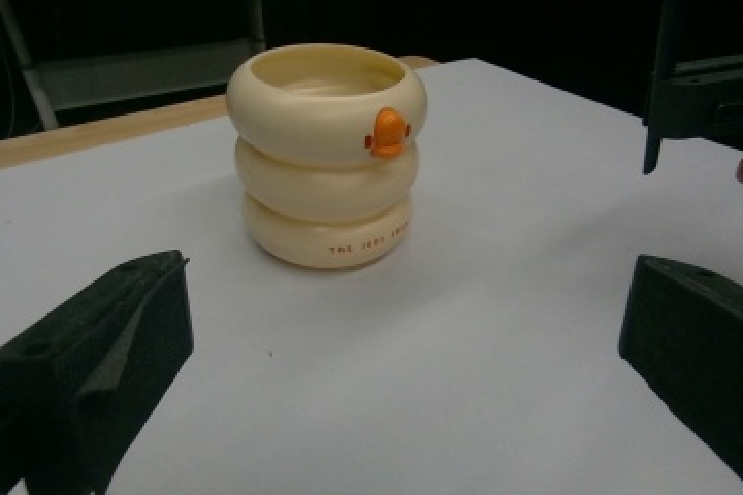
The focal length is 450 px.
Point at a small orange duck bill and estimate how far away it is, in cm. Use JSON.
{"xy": [389, 130], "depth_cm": 20.0}
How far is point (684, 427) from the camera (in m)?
0.193
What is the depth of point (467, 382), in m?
0.204
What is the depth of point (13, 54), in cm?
128.0
